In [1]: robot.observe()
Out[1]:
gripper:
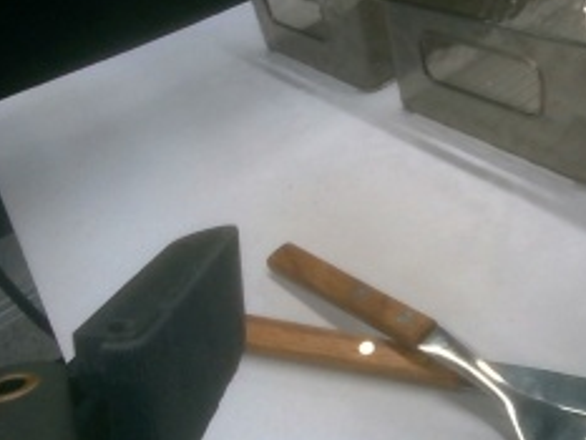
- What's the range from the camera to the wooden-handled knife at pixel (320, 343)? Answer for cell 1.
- Maybe 221 mm.
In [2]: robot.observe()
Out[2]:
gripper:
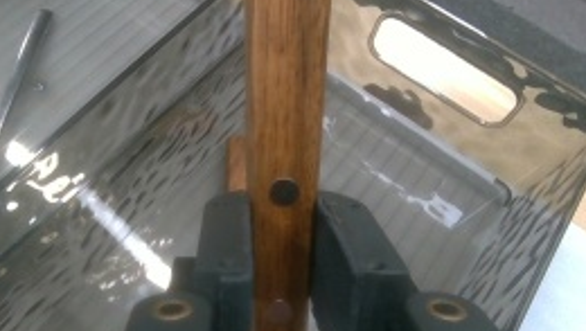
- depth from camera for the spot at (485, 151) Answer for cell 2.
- Roughly 296 mm from the viewpoint.
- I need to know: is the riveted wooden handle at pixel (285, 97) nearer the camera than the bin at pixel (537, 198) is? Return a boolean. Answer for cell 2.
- True
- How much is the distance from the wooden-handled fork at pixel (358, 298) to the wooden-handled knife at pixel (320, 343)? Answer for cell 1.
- Just about 24 mm.
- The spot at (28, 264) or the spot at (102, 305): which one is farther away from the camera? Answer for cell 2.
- The spot at (102, 305) lies farther out.
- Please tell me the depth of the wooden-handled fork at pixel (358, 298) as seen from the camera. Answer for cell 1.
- 225 mm from the camera.
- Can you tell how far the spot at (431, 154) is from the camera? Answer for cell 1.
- The depth is 314 mm.
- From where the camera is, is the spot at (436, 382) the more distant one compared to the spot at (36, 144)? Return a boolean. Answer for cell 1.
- False
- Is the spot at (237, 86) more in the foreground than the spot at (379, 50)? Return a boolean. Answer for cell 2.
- True
